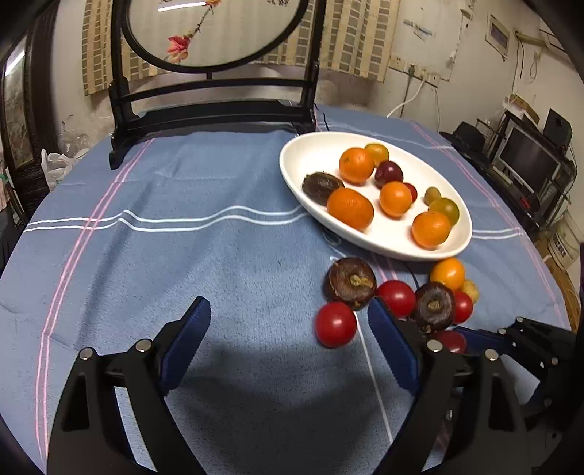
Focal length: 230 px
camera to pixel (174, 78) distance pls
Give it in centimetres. 71.6 centimeters.
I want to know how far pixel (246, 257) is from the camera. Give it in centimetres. 18.4 centimeters.
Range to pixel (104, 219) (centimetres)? 19.3 centimeters.
